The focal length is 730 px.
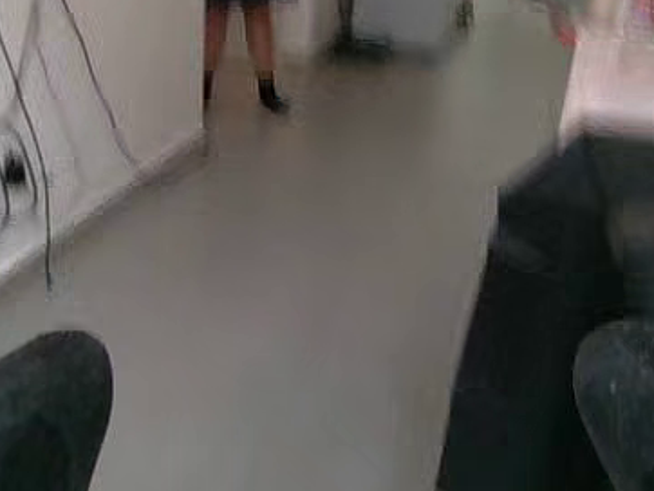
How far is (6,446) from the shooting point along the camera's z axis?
7.2 cm

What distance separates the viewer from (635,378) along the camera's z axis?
88mm

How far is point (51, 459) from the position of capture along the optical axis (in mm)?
79

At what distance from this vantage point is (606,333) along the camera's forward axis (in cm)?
9.9

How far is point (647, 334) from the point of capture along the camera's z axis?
0.095 m

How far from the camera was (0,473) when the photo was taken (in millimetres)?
71
